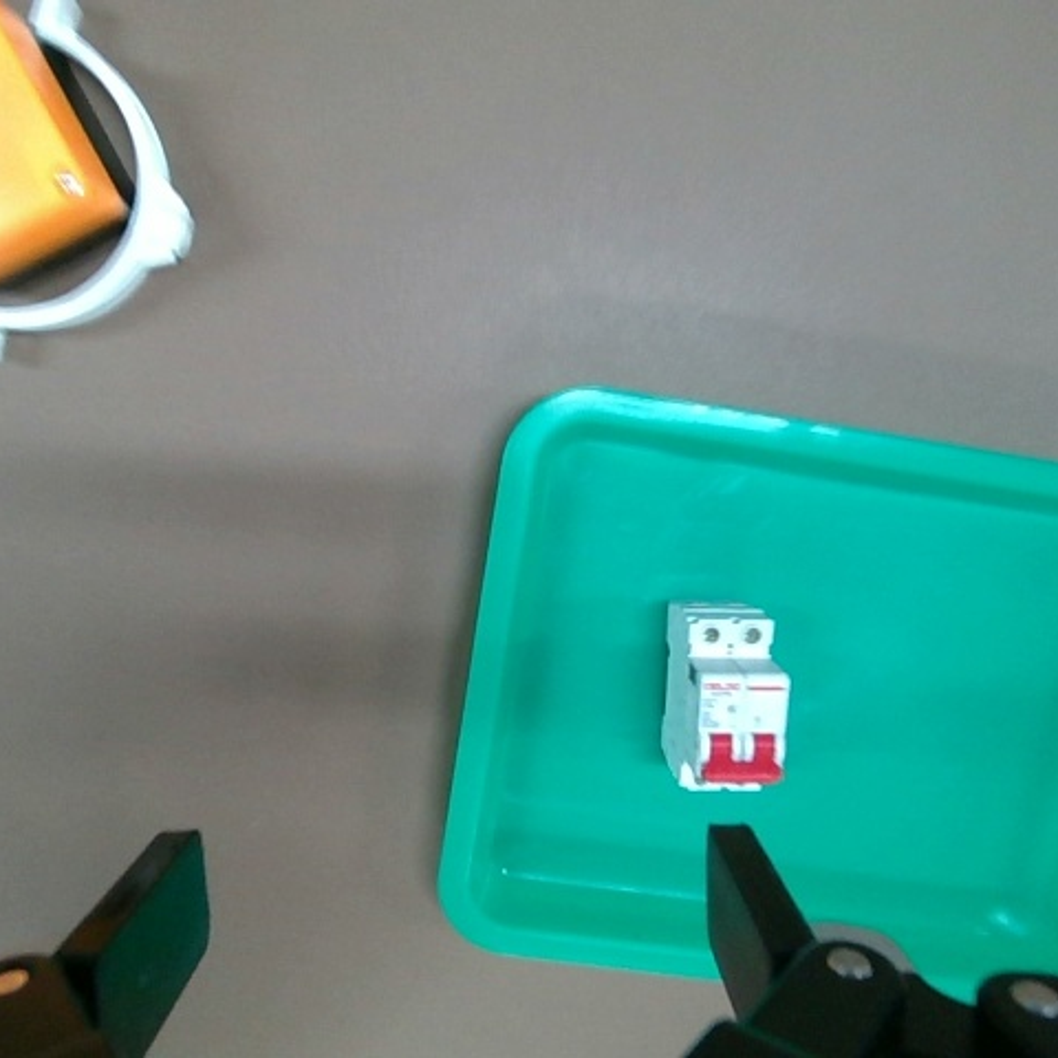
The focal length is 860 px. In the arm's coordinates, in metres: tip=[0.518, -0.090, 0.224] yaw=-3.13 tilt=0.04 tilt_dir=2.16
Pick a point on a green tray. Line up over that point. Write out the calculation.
Green tray: pixel (995, 618)
Where the gripper would land: (471, 585)
Error right in the image ≈ 0.250 m
Error up in the image ≈ -0.021 m
Image right, in the arm's axes = (cos(yaw), sin(yaw)) = (cos(-3.13), sin(-3.13)) = (-1.000, -0.012)
Image up, in the arm's axes = (-sin(yaw), cos(yaw)) = (0.012, -1.000)
Move = error right × image right + error up × image up = 0.250 × (-1.000, -0.012) + (-0.021) × (0.012, -1.000) = (-0.250, 0.018) m
Target = tip + move = (0.518, -0.090) + (-0.250, 0.018) = (0.268, -0.072) m
Distance to move = √((-0.250)² + 0.018²) = 0.251 m
Lined up to begin with (within 0.02 m)? 0.251 ≥ 0.02, so no
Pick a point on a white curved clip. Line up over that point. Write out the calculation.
White curved clip: pixel (157, 241)
Where the gripper would land: (471, 585)
Error right in the image ≈ -0.126 m
Error up in the image ≈ 0.151 m
Image right, in the arm's axes = (cos(yaw), sin(yaw)) = (cos(-3.13), sin(-3.13)) = (-1.000, -0.012)
Image up, in the arm's axes = (-sin(yaw), cos(yaw)) = (0.012, -1.000)
Move = error right × image right + error up × image up = -0.126 × (-1.000, -0.012) + 0.151 × (0.012, -1.000) = (0.128, -0.149) m
Target = tip + move = (0.518, -0.090) + (0.128, -0.149) = (0.646, -0.239) m
Distance to move = √(0.128² + (-0.149)²) = 0.196 m
Lined up to begin with (within 0.02 m)? 0.196 ≥ 0.02, so no
